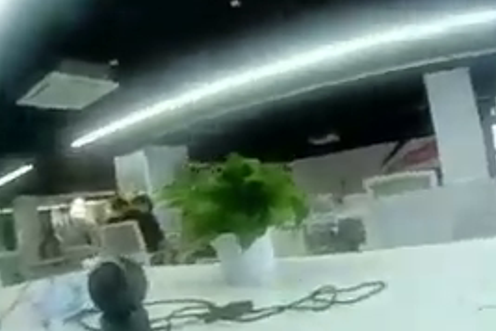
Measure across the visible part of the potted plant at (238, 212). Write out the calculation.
Physical size ~ 25.7 cm
Opposite edges: (206, 242), (287, 168)
Size in the image = sqrt((287 - 206)**2 + (242 - 168)**2) = 110 px
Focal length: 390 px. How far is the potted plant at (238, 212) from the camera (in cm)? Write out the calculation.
Distance = focal length * physical size / size in the image = 390 * 25.7 / 110 = 91.1 cm
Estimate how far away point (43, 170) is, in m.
4.66
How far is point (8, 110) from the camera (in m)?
3.65
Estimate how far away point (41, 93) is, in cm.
335.8
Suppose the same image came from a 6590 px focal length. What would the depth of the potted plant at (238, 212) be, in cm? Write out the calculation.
Distance = focal length * physical size / size in the image = 6590 * 25.7 / 110 = 1539.7 cm
